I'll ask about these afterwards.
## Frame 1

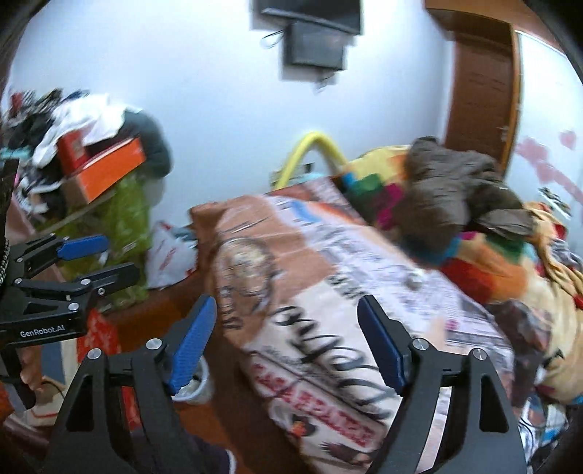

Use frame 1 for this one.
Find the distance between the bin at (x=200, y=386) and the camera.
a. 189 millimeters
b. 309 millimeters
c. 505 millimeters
c. 505 millimeters

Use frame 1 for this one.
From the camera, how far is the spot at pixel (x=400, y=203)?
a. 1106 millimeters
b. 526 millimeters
b. 526 millimeters

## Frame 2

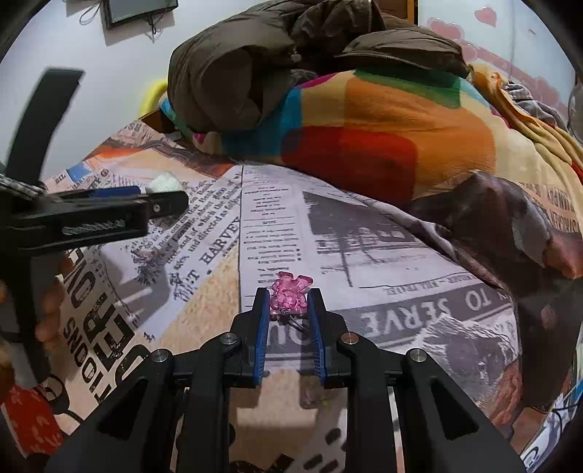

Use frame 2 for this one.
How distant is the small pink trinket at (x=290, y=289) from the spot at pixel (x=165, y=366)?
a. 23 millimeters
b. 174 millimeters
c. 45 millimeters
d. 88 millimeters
d. 88 millimeters

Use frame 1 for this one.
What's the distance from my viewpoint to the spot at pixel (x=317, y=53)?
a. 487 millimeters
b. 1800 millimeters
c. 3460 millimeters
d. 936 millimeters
d. 936 millimeters

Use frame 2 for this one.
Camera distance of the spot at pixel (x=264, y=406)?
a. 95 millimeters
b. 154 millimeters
a. 95 millimeters

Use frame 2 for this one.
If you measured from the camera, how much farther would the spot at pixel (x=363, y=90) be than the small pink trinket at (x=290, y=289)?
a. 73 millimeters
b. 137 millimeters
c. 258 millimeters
a. 73 millimeters

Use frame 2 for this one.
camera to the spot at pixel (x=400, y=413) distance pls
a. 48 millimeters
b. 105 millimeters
a. 48 millimeters

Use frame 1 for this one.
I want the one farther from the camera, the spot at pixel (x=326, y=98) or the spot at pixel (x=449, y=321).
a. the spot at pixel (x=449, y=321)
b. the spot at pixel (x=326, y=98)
b. the spot at pixel (x=326, y=98)

